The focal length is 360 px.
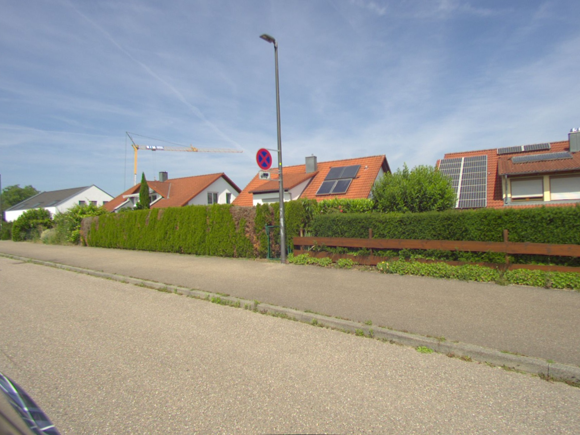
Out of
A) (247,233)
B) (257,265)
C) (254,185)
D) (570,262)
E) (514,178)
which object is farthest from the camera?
(254,185)

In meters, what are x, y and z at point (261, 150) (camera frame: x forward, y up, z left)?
(9.81, 1.76, 0.76)

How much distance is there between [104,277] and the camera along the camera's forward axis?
10.1m

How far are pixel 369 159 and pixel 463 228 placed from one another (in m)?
22.3

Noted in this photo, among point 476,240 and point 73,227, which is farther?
point 73,227

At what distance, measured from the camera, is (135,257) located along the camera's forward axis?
46.9 ft

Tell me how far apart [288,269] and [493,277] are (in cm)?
464

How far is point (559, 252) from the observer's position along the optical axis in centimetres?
608

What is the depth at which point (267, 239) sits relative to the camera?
11130mm

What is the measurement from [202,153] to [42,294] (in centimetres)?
6815

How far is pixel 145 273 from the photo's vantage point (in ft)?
32.9

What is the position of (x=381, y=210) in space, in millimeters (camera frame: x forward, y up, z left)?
(10422, 192, -2682)

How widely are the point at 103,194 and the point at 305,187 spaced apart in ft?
116

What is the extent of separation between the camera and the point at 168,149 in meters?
70.3

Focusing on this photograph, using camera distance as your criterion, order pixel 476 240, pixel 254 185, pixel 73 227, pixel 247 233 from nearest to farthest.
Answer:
pixel 476 240 < pixel 247 233 < pixel 73 227 < pixel 254 185

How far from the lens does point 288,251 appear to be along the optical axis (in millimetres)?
12300

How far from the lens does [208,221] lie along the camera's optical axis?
13034 mm

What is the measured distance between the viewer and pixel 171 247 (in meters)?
14.5

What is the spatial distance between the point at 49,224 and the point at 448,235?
105 ft

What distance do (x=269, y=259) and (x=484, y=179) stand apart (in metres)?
16.4

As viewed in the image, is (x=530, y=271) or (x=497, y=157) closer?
(x=530, y=271)

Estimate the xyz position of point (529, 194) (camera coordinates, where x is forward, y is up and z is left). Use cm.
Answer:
(1860, 121, -1265)

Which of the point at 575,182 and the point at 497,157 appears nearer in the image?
the point at 575,182
